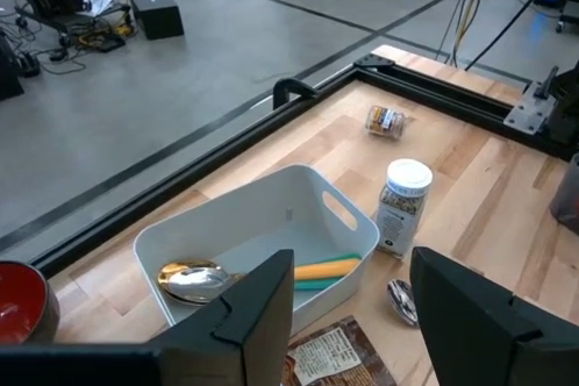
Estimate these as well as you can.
Query: Suppose the image is rotated so its left edge becomes the top edge. Would the spoon near x=193, y=280 be above or below the brown sachet near x=335, y=373?
Options: below | above
Result: above
Query: The red bowl near x=2, y=311 should sit in the middle of the final image. Trimming is not allowed, only adding canvas: which side, left or right?
Options: left | right
Result: left
Query: Does the left half of the photo contain more or less of the red bowl near x=2, y=311 than the right half?
Options: more | less
Result: more
